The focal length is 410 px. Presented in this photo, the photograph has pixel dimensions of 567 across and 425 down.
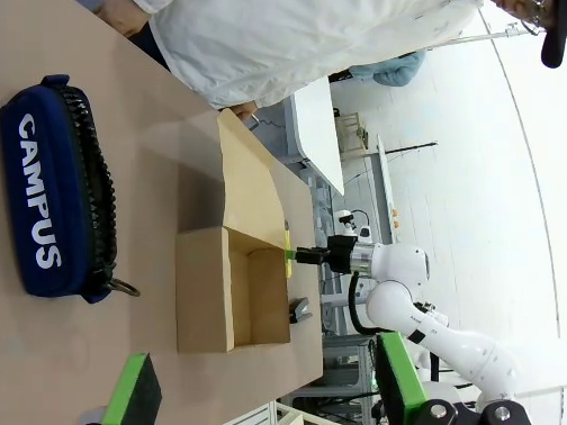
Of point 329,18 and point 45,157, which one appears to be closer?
point 45,157

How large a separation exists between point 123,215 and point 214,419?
1.212ft

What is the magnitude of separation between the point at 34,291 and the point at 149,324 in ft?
0.652

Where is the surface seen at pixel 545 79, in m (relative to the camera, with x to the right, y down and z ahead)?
(3.012, -1.563, 3.862)

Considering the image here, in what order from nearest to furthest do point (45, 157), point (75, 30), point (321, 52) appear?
point (45, 157)
point (75, 30)
point (321, 52)

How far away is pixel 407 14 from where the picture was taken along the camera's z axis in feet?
2.182

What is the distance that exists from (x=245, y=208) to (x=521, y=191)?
4040mm

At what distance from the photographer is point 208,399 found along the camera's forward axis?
60.8cm

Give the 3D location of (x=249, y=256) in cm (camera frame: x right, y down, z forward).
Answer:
(-6.8, 8.8, 80.9)

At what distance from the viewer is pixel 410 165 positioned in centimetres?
435.3

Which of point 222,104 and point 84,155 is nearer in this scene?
point 84,155

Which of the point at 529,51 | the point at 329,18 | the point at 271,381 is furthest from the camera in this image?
the point at 529,51

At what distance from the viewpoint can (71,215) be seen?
12.79 inches

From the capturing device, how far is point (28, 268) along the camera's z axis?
1.113 feet

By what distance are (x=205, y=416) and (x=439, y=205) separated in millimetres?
3976

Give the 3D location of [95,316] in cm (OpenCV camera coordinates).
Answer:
(-21.9, 12.0, 42.9)

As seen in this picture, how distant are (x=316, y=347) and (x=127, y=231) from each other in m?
0.791

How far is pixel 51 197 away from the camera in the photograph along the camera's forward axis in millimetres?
325

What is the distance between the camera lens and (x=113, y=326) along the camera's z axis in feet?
1.480

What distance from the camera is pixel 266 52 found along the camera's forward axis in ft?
2.318

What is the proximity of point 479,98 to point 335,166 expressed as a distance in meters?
3.384

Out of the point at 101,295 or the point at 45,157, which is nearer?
the point at 45,157

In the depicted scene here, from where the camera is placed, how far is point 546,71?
3864 millimetres
